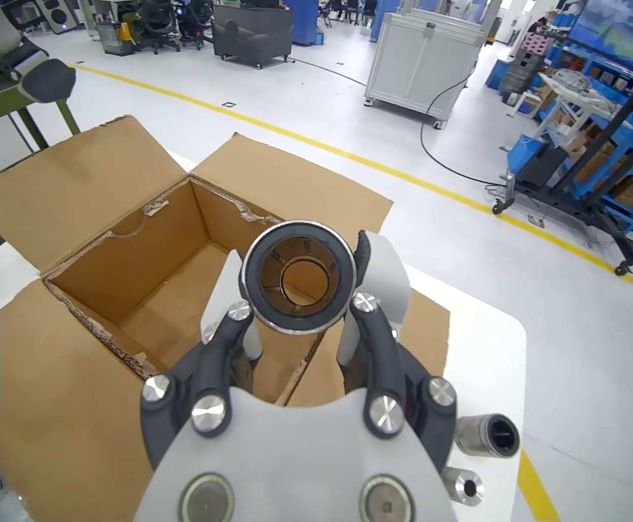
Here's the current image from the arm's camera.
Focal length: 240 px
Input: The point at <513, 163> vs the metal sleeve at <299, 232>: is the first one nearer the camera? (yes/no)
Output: no
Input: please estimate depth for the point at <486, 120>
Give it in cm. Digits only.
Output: 285.5
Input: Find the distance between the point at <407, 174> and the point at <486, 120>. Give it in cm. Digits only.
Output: 209.5
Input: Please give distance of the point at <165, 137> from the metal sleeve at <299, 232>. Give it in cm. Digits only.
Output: 227.4
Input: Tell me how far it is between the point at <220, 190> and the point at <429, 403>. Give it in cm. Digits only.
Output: 36.3
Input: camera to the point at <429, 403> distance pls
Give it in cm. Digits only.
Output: 6.4
